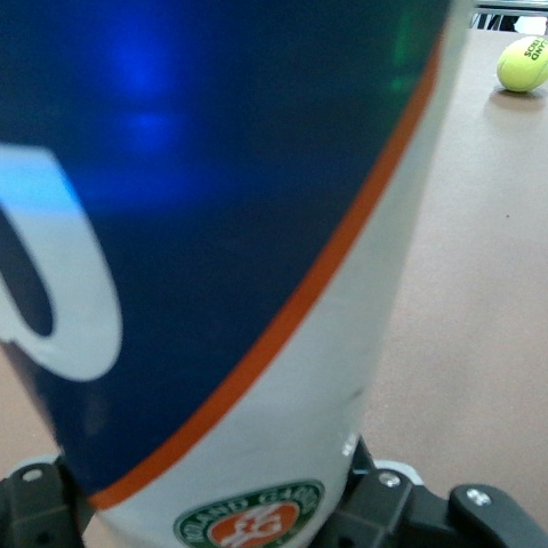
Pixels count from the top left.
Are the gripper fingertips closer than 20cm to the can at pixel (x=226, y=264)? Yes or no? yes
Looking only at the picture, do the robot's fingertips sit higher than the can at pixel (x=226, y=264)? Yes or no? no
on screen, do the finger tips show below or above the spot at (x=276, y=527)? above
